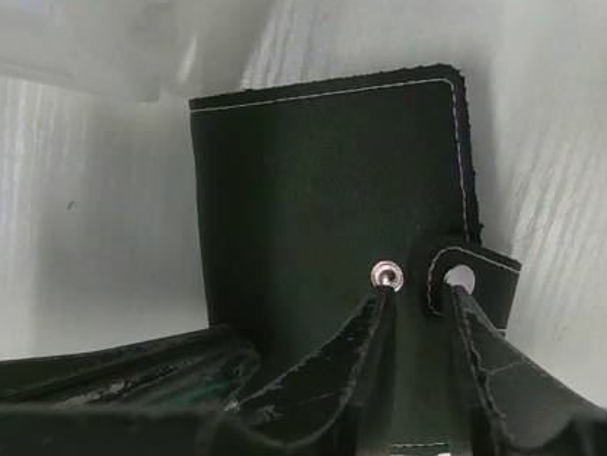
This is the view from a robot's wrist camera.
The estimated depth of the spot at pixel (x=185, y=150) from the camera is 18.9 cm.
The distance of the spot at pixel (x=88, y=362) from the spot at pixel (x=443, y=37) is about 11.9 cm.
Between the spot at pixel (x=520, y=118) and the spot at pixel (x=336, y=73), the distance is 5.2 cm.
